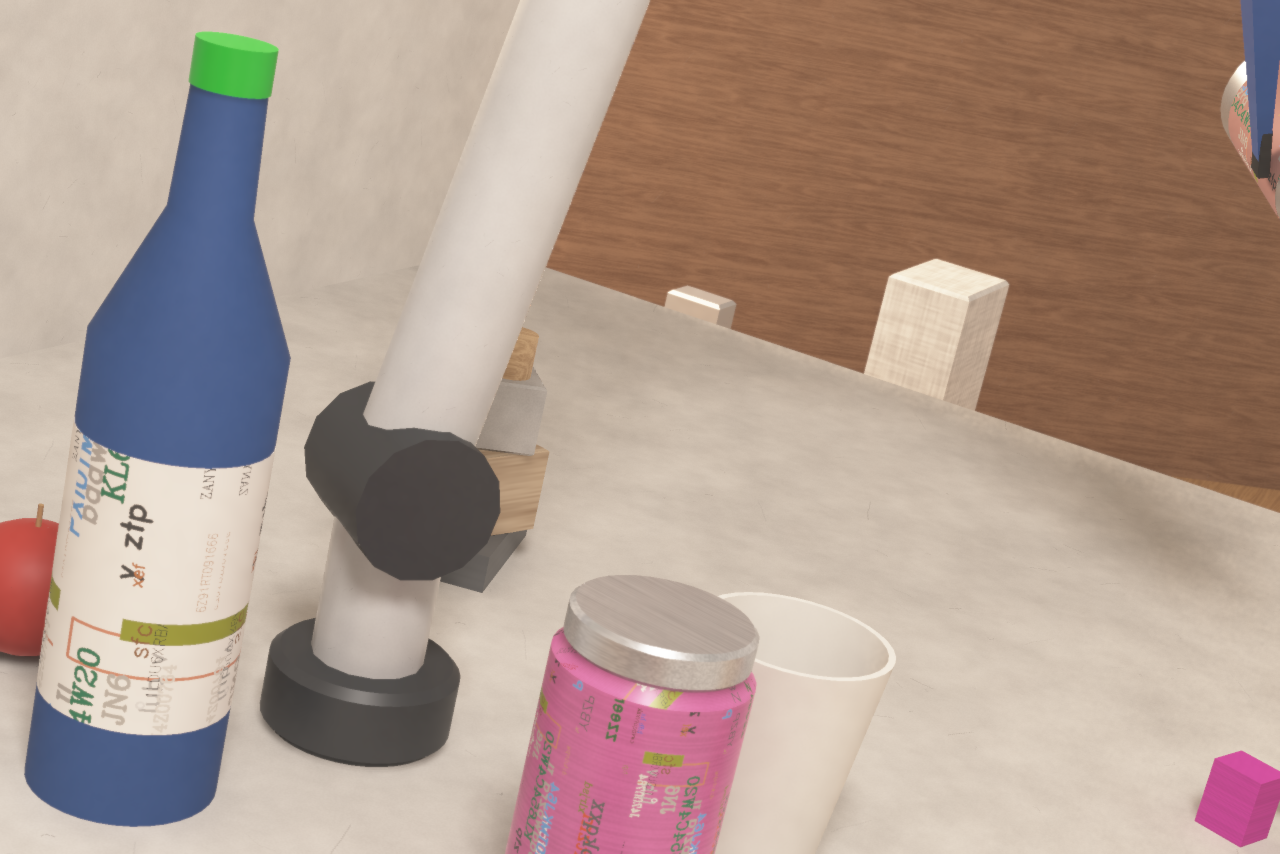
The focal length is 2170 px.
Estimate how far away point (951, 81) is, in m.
4.141
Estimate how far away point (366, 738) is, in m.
0.919
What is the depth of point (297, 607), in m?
1.068
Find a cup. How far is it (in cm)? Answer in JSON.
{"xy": [801, 721], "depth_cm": 86.9}
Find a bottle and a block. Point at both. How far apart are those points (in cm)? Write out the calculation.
Bottle: pixel (167, 480), depth ≈ 79.6 cm
Block: pixel (1240, 798), depth ≈ 103.6 cm
Gap across the image ≈ 48.5 cm
Depth gap = 103.6 - 79.6 = 24.0 cm
Distance = √(gap across the image² + depth gap²) = √(48.5² + 24.0²) = 54.1 cm
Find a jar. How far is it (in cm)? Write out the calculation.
Location: (637, 722)
Edges: (537, 705), (740, 750)
Apparent size = √((740 - 537)² + (750 - 705)²) = 208 px
True size ≈ 7.5 cm
Distance from the camera = focal length × true size / apparent size = 2170 × 7.5 / 208 = 78.2 cm
